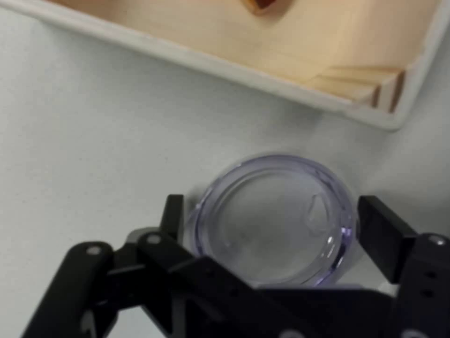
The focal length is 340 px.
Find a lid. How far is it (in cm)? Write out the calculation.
Location: (271, 223)
Edges: (211, 184), (343, 255)
Size in pixels = sqrt((343 - 211)**2 + (255 - 184)**2) = 150 px
True size ~ 7.7 cm
Distance from the camera = focal length * true size / size in pixels = 340 * 7.7 / 150 = 17.5 cm
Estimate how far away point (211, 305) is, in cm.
8.2
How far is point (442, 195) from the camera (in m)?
0.172
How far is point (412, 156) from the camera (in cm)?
16.5
